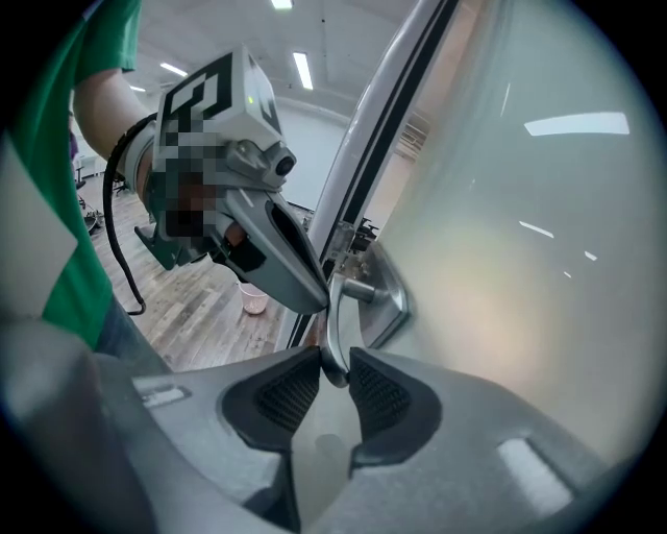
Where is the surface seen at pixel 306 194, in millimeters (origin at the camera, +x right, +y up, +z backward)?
(-813, 2059, -4229)

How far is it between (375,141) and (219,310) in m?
1.391

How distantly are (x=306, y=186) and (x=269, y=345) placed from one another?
4.242m

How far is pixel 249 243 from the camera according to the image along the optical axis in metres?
0.094

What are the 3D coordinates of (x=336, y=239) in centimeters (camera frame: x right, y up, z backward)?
(0.1, 4.3, -24.6)

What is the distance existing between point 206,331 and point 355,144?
1320 millimetres

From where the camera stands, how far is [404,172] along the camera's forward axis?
3615 mm

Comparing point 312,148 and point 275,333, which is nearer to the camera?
point 275,333

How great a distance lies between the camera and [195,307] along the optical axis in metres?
0.963

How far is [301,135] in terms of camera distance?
3.561m

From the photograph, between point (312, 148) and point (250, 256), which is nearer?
point (250, 256)

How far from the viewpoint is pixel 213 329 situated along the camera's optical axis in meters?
0.912

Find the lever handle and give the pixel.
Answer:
[332, 328]

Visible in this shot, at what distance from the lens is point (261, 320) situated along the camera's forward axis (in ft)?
3.679

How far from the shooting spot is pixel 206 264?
4.383 feet

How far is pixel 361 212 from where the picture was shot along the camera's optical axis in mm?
231

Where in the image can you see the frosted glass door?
[521,261]

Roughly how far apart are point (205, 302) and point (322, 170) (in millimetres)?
4175

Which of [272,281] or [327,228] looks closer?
[272,281]
